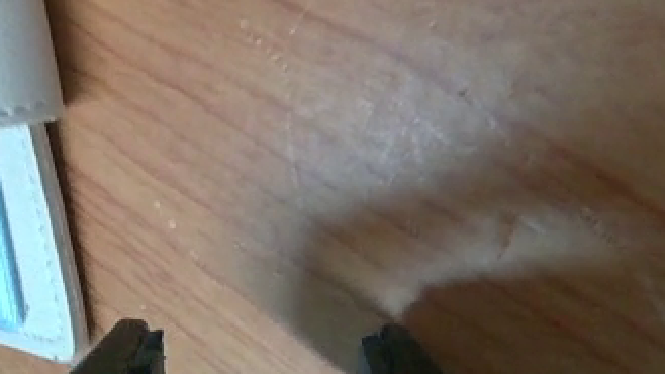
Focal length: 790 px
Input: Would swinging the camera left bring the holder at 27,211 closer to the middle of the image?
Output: Yes.
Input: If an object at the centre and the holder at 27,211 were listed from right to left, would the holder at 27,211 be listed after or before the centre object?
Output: After.
